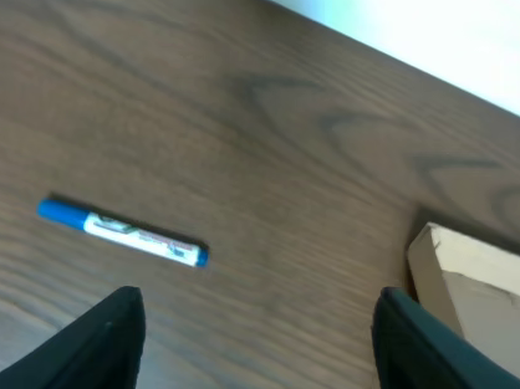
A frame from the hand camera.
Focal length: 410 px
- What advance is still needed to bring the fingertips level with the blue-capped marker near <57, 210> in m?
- 0.199 metres
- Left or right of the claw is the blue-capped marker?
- left
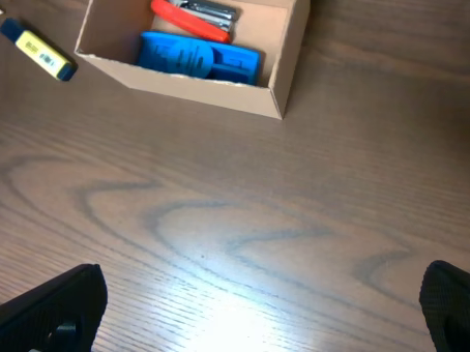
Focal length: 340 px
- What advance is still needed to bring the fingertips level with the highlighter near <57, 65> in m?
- 0.346 metres
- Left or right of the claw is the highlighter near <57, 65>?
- left
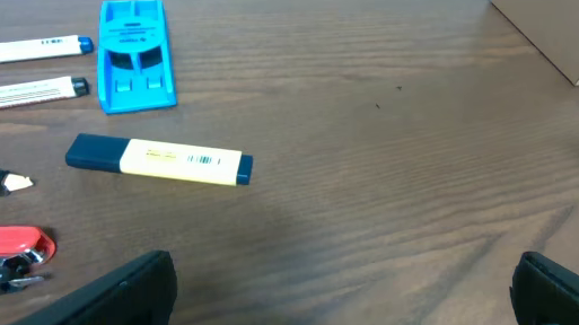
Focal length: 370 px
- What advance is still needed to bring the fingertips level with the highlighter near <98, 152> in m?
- 0.137 metres
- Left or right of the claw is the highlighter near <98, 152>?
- left
